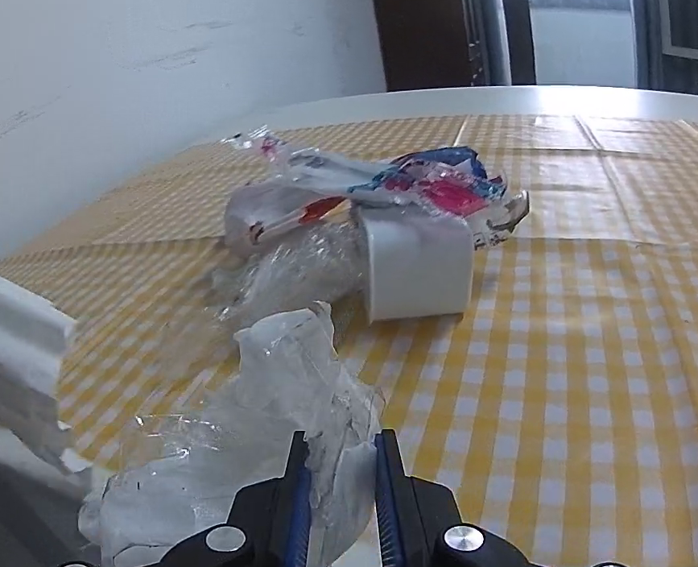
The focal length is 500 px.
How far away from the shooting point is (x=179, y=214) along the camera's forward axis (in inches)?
22.63

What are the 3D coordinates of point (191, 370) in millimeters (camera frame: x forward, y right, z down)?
(285, -95, 52)

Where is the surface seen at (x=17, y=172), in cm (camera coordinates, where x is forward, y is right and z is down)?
(68.2, -55.4, -20.0)

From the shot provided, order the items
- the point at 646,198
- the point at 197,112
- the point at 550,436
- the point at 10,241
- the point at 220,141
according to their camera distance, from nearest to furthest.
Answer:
the point at 550,436 < the point at 646,198 < the point at 10,241 < the point at 220,141 < the point at 197,112

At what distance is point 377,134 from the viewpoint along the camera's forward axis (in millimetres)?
764

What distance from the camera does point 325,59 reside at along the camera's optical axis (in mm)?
1787

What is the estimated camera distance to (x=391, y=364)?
261mm

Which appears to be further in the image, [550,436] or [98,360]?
[98,360]

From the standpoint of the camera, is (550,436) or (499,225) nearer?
(550,436)

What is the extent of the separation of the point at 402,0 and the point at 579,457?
2537mm

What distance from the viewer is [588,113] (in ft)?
2.48

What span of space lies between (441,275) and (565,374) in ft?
0.28

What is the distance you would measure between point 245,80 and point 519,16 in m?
2.56

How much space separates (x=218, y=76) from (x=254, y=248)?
1.06 metres

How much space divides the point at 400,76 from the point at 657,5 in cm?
189.1

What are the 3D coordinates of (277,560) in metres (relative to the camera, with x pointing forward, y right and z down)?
(0.072, -0.012, 0.046)

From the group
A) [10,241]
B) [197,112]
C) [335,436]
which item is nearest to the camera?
[335,436]

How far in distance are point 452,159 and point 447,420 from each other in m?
0.18

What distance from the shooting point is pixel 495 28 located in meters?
2.97

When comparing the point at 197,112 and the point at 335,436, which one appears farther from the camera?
the point at 197,112

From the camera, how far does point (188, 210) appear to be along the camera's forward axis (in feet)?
1.91

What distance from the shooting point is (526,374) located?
23.5cm

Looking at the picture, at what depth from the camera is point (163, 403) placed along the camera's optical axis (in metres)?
0.26
